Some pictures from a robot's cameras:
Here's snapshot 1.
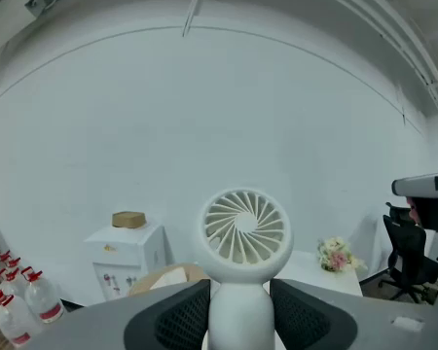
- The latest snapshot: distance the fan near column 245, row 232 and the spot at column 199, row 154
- 30.5 inches.
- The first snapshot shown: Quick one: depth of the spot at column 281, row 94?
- 34.9 inches.
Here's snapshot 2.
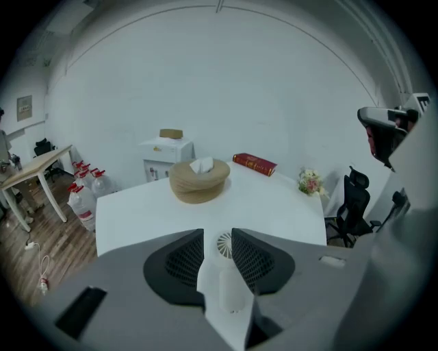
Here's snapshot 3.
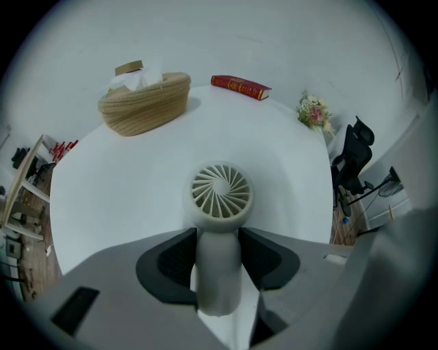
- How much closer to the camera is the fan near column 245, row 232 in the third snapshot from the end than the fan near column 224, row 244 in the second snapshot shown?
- 4.8 inches.
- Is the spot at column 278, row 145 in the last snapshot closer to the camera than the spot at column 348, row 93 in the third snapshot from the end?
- Yes.
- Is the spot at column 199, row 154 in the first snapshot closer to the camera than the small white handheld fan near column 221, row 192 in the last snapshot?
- No.
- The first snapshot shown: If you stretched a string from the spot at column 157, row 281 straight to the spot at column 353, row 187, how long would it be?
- 54.5 inches.
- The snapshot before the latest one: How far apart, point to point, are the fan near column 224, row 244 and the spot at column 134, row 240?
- 8.5 inches.
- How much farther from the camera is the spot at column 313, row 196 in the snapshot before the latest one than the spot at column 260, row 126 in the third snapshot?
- 8.1 inches.
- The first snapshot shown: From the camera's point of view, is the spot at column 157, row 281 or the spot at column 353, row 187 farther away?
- The spot at column 353, row 187.
